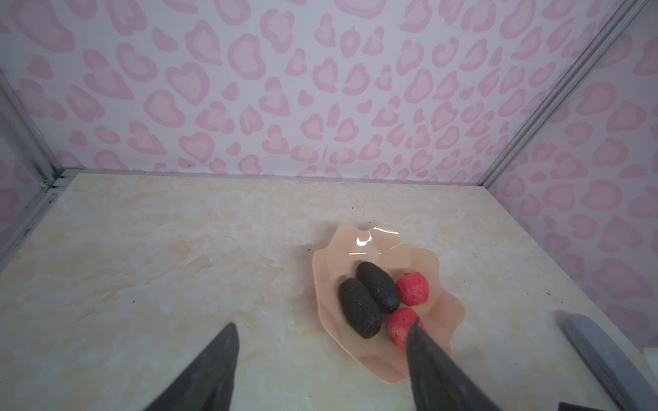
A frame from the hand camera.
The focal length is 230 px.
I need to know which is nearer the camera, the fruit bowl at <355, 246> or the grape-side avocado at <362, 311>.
grape-side avocado

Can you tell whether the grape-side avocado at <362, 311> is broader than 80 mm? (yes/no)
no

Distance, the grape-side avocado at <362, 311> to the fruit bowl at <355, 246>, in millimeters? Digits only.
128

